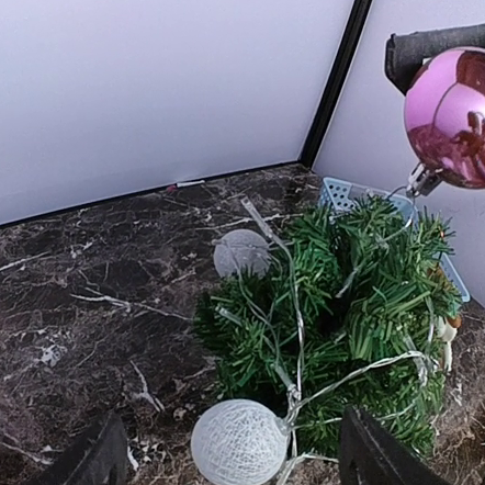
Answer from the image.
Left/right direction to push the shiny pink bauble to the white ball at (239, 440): left.
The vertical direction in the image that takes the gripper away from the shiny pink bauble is down.
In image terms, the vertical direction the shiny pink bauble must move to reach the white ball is down.
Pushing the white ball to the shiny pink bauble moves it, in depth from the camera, closer
